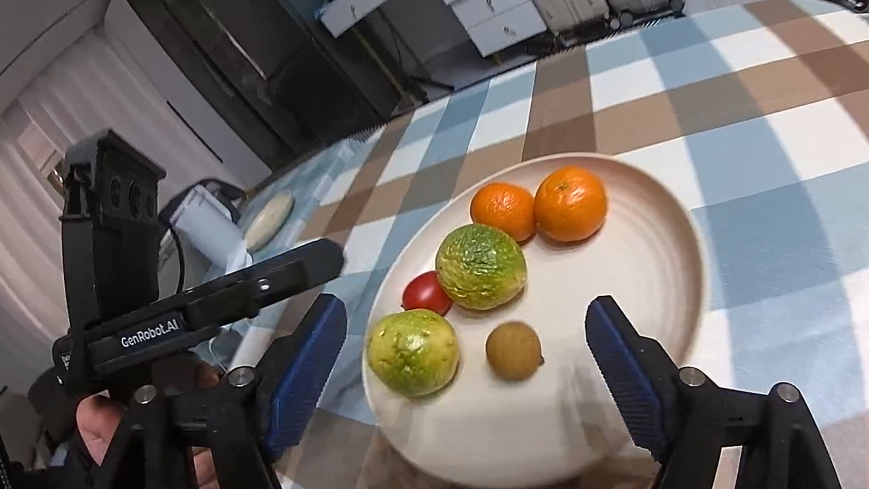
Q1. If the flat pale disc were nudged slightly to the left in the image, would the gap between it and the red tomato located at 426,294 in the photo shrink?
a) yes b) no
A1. b

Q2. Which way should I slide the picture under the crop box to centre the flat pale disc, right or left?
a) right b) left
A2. a

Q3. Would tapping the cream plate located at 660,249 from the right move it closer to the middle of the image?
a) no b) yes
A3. b

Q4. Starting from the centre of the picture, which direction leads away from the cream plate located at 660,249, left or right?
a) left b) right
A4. a

